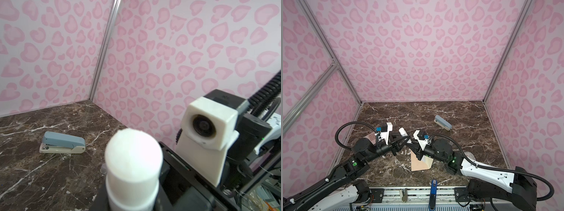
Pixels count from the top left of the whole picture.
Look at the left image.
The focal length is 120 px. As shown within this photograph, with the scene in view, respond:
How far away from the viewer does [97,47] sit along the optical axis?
785 millimetres

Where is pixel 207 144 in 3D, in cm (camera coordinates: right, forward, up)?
(5.7, 11.2, -3.1)

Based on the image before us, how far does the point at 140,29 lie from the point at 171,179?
768mm

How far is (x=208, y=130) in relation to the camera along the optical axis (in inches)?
4.24

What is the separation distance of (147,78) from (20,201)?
698mm

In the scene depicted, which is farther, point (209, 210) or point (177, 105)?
point (177, 105)

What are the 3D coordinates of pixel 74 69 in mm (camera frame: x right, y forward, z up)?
(-388, 698, 194)

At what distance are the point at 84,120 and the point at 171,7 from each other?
719 mm

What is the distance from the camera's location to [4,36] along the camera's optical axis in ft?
1.291

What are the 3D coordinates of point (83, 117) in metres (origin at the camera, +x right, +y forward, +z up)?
(-0.320, 0.676, -0.064)

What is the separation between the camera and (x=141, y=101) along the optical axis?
2.631ft

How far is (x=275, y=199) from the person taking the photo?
2.685 feet

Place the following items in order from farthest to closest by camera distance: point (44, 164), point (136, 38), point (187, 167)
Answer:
point (136, 38)
point (44, 164)
point (187, 167)

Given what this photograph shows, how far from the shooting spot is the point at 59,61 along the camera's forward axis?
0.601 m

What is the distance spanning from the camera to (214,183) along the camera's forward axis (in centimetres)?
12.9

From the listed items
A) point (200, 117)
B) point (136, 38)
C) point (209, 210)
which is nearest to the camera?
point (209, 210)

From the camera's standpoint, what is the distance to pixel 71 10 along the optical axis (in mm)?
552

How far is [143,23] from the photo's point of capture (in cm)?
71.9

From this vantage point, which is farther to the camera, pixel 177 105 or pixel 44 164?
pixel 177 105

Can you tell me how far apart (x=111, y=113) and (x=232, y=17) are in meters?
0.808

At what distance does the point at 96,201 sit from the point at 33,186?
0.419 metres

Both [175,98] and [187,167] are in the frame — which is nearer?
[187,167]

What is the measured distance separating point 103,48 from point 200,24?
56.1cm
